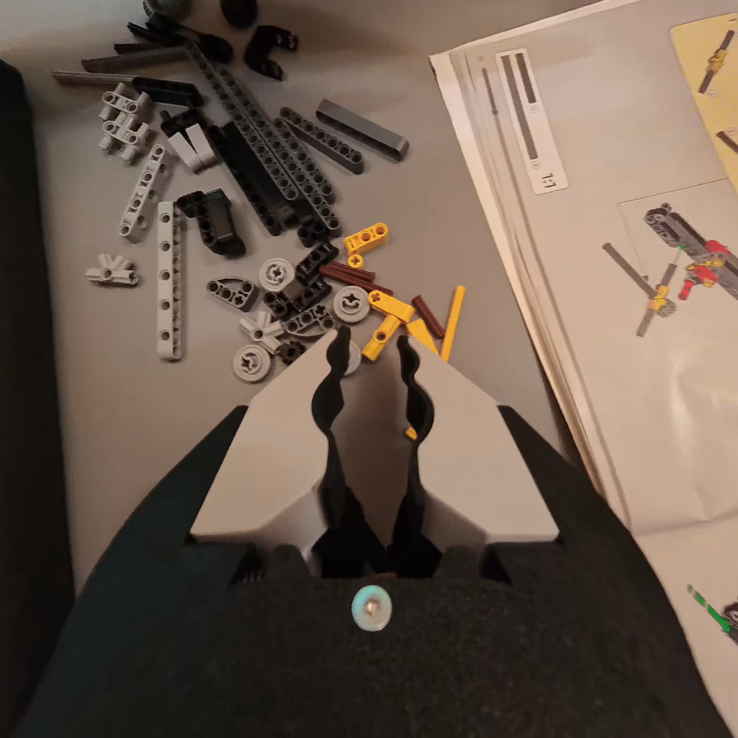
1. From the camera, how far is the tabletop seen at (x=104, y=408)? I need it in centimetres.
about 18.1 centimetres
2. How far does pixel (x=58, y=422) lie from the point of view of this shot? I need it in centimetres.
about 18.0 centimetres
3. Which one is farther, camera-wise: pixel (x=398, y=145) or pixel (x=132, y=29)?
pixel (x=132, y=29)
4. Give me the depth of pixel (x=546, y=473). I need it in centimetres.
about 7.4 centimetres
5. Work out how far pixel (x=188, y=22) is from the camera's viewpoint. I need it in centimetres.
about 21.3 centimetres
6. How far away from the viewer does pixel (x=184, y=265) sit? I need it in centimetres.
about 18.9 centimetres
